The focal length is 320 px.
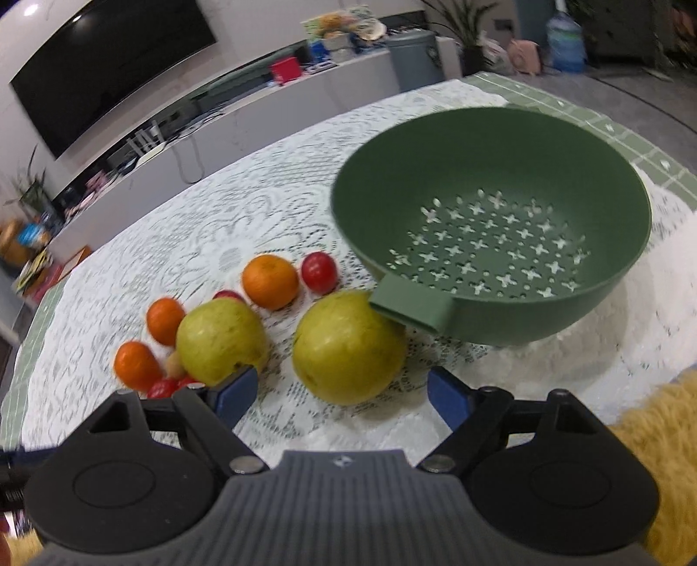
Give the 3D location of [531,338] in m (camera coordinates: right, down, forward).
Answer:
(0.092, 0.022, 0.141)

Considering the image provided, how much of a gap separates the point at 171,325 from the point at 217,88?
1834mm

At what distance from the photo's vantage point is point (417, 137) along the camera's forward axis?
0.236m

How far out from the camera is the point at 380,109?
48.4 centimetres

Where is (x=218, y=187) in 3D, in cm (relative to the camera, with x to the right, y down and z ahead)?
(-20.1, -16.9, 47.9)

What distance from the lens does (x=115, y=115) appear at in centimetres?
134.8

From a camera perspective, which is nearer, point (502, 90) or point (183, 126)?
point (502, 90)

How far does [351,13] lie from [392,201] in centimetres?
184.1

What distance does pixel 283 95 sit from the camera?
4.634ft

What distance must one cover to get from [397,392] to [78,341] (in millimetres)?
442

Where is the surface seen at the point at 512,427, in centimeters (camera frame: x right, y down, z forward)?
(4.7, 3.7, 7.7)

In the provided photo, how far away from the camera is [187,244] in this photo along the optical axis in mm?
392

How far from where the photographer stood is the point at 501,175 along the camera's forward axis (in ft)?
0.804

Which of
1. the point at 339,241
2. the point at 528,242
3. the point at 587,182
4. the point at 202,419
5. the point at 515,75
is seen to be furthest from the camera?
the point at 515,75

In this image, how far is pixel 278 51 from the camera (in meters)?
1.446

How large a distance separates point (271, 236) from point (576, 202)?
28.8cm

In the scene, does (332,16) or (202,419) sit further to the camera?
(332,16)

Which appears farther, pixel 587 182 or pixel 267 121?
pixel 267 121

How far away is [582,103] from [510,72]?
23.67 inches

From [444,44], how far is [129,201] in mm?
1986

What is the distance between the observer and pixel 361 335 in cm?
15.7

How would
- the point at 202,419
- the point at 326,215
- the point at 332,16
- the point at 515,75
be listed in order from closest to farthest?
the point at 202,419, the point at 326,215, the point at 332,16, the point at 515,75

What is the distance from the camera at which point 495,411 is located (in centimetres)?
8.0
